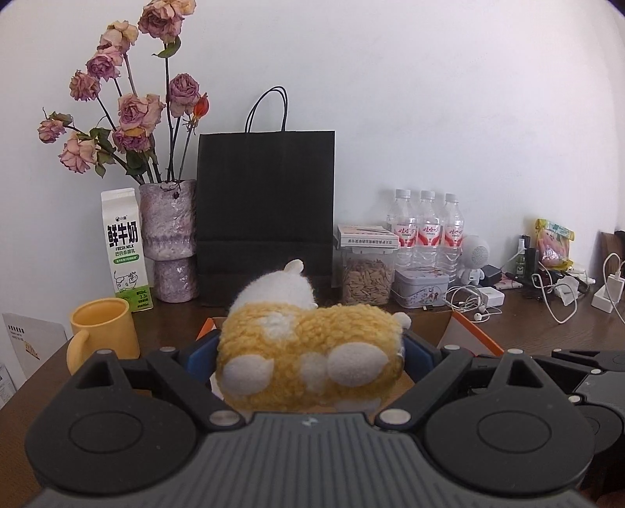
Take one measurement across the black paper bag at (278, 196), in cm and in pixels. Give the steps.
Actual span ≈ 25.0 cm
Endpoints: (196, 195), (333, 198)
Apparent span = √((333 − 196)² + (198 − 195)²) = 137 px
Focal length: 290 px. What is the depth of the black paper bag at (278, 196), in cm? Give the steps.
Distance from the camera = focal length × actual span / apparent span = 290 × 25.0 / 137 = 52.9 cm
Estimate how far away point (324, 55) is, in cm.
53.9
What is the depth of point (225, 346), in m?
0.124
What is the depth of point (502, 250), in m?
0.689
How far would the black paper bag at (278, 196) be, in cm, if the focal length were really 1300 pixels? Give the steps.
Distance from the camera = focal length × actual span / apparent span = 1300 × 25.0 / 137 = 237.2 cm
